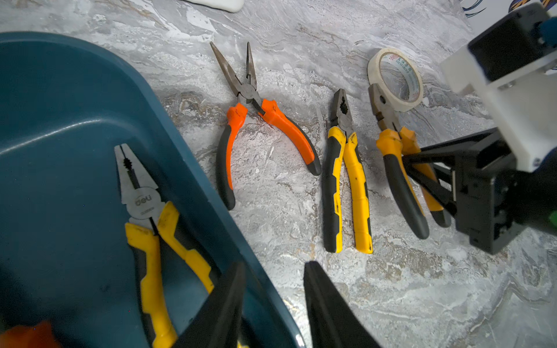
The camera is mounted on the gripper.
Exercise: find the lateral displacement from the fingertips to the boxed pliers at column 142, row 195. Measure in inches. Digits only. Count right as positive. -3.7
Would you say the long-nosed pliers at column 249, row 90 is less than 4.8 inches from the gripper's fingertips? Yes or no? No.
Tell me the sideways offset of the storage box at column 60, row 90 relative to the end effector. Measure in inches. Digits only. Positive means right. -5.6
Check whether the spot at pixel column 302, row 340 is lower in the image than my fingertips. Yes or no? Yes.
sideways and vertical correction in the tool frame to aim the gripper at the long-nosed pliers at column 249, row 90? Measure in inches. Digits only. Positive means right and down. (-1.0, -2.4)
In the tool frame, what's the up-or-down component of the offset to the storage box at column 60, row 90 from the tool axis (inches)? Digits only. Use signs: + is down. -2.8
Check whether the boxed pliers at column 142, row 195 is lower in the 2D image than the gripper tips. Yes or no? No.
